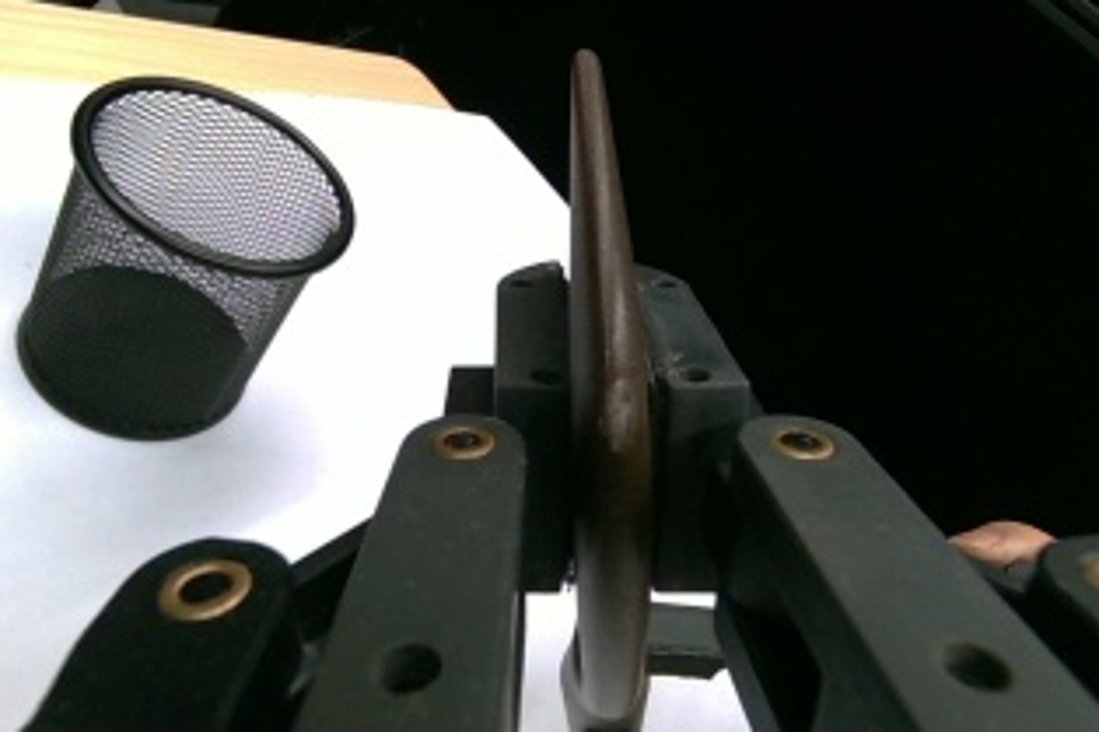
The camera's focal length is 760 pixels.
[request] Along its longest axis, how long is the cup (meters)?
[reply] 0.127 metres
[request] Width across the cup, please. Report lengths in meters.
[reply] 0.075 metres
